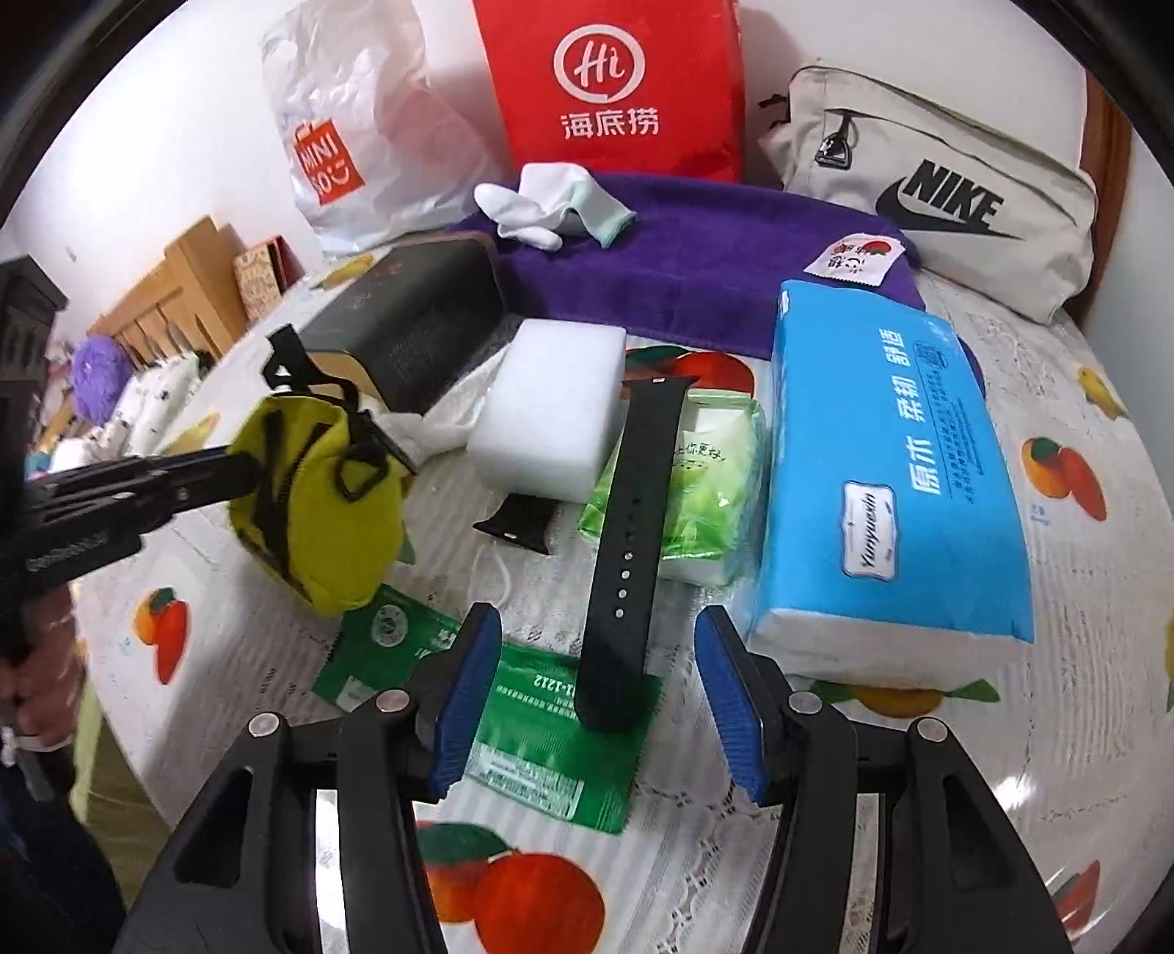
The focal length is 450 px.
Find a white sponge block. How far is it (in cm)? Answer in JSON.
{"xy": [544, 432], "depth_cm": 16.8}
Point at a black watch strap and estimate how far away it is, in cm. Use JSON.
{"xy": [609, 700], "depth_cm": 12.5}
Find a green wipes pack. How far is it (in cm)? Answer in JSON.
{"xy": [532, 753], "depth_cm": 12.6}
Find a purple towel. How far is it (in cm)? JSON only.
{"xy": [752, 246], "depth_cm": 29.6}
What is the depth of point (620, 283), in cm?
22.7
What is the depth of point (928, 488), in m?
0.10
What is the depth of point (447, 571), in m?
0.17
